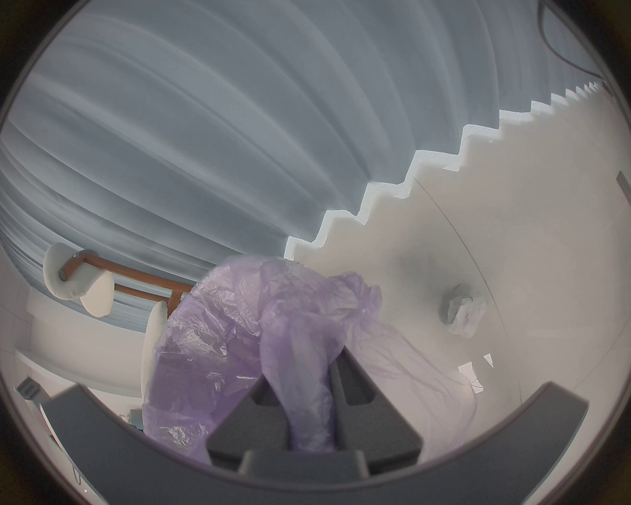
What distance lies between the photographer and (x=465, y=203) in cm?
37.0

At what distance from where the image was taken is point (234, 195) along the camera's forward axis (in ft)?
1.43

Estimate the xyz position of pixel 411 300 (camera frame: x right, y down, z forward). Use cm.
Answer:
(24.8, 12.1, 39.1)

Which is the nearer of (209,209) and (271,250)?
(209,209)

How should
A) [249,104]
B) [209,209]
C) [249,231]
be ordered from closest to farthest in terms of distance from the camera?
[249,104] < [209,209] < [249,231]

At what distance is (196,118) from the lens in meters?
0.27

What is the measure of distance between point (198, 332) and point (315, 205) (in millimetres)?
558

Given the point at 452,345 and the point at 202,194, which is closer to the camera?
the point at 452,345

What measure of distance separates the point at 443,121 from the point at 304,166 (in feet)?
1.32

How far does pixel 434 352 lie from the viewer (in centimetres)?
30.8

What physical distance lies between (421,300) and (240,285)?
0.41 metres

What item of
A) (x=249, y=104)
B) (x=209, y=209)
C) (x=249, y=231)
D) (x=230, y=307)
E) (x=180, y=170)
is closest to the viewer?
(x=230, y=307)

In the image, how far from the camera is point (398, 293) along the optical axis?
1.374 feet

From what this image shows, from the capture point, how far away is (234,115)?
0.974 ft

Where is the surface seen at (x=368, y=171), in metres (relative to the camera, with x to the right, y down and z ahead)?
(0.178, -0.267, 0.511)

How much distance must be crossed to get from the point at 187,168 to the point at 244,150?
0.15 m

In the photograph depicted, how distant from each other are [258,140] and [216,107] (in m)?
0.13

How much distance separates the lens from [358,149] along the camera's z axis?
1.428 ft

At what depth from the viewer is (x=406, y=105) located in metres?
0.33

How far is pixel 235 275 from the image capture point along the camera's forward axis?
15.6 centimetres

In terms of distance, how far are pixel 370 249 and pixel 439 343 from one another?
32.5cm

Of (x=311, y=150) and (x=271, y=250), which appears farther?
(x=271, y=250)

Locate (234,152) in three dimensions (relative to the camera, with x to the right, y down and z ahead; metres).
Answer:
(-0.207, -0.261, 0.378)
